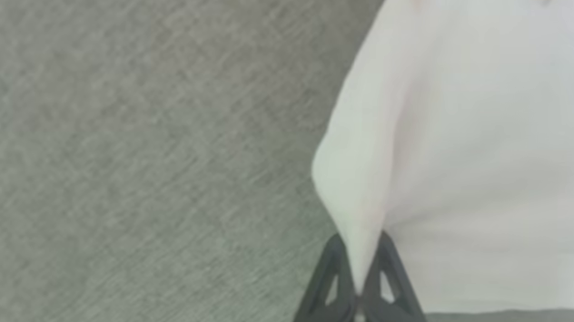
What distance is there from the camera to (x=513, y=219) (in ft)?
0.299

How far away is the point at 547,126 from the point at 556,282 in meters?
0.038

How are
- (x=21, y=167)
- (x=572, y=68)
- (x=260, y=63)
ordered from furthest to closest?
(x=21, y=167) > (x=260, y=63) > (x=572, y=68)

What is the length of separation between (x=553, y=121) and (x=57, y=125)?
118mm

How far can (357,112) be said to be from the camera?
0.312 ft

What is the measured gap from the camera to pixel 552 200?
0.088 meters

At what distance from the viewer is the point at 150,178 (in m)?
0.118

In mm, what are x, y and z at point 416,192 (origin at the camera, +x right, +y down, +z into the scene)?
(28, 7, 93)

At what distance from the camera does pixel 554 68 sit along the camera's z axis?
0.086 m

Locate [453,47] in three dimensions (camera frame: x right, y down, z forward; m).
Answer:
(0.034, -0.024, 0.090)

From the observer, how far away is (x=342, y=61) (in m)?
0.101

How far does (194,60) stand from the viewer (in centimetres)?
11.1

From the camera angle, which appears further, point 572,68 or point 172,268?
point 172,268

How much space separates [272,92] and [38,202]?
0.070 metres

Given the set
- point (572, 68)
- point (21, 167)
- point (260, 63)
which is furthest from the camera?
point (21, 167)

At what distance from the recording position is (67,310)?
0.131 meters

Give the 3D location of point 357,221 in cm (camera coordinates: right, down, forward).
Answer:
(1.5, 1.3, 9.2)

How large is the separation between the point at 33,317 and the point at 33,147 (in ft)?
0.159

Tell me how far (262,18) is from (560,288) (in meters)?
0.094

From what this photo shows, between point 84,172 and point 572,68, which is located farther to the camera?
point 84,172

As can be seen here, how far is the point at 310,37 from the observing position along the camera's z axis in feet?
0.338

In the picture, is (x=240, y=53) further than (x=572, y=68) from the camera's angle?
Yes
